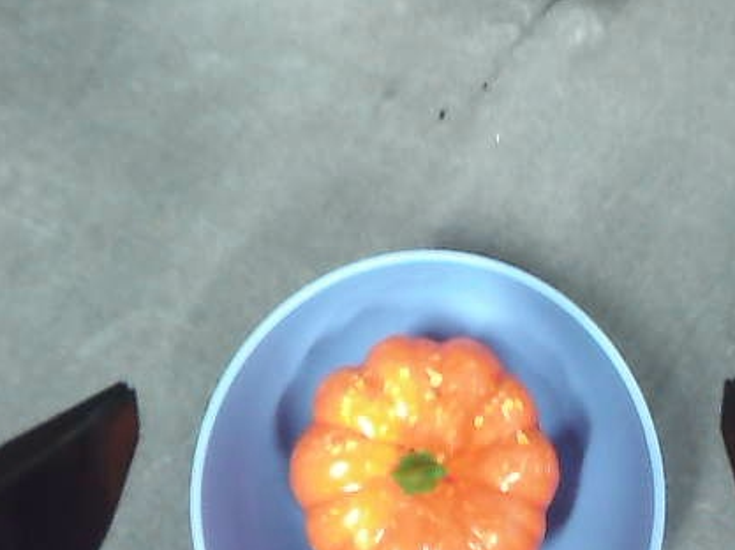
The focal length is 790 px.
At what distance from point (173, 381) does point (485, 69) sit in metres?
0.17

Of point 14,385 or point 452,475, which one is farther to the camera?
point 14,385

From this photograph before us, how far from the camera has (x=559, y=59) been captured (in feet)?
1.05

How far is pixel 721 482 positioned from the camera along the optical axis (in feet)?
0.90

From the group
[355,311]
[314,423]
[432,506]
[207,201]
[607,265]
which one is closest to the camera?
[432,506]

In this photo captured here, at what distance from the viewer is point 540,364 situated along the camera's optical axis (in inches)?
10.95

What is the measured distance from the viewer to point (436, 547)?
0.23 meters

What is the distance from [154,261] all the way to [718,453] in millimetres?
221

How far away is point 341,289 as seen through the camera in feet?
0.84

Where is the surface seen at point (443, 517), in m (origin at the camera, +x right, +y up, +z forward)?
(0.021, -0.068, 0.227)

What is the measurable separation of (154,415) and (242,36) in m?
0.16

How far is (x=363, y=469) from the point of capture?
9.14 inches

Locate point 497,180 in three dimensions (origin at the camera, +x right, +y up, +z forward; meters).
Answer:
(0.052, 0.037, 0.311)

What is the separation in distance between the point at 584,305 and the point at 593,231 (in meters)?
0.03

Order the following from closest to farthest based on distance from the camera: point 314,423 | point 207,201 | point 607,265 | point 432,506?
point 432,506 < point 314,423 < point 607,265 < point 207,201

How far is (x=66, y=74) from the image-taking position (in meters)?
0.34

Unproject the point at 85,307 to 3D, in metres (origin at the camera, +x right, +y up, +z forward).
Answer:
(-0.107, -0.012, 0.316)

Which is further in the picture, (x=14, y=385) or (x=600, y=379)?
(x=14, y=385)

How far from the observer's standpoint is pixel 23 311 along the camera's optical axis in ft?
1.05

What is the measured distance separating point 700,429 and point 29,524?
0.786 ft

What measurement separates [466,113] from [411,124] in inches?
0.90

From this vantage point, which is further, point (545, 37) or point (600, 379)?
point (545, 37)

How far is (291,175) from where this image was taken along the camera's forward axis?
321mm
